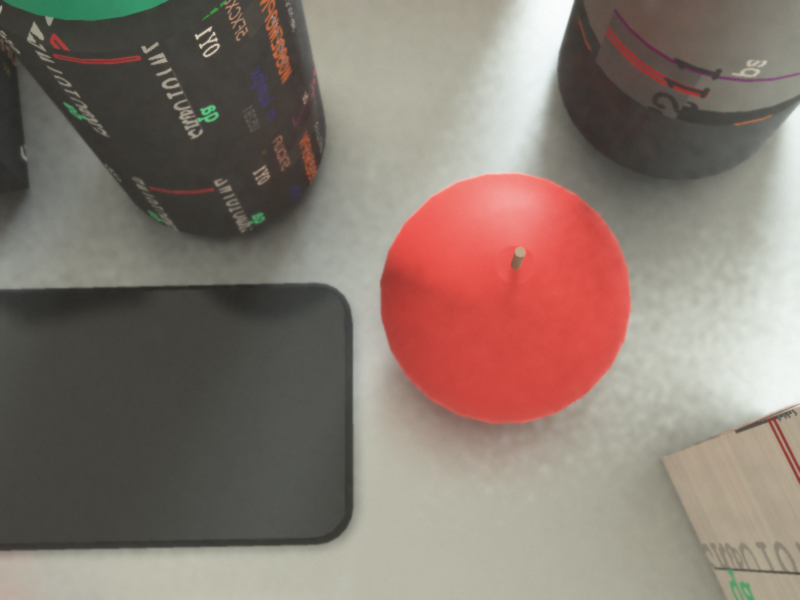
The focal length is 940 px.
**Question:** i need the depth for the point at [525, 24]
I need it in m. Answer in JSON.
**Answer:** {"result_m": 0.315}

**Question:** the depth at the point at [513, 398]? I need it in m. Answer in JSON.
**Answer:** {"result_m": 0.236}

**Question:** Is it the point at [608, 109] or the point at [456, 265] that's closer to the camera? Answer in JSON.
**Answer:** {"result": "point at [456, 265]"}

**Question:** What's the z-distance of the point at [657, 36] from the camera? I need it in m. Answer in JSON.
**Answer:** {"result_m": 0.234}

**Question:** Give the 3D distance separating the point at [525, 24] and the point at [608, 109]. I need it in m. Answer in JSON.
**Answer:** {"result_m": 0.055}

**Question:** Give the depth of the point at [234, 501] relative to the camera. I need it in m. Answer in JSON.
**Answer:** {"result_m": 0.268}

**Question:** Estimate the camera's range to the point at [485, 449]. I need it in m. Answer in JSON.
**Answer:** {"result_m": 0.279}

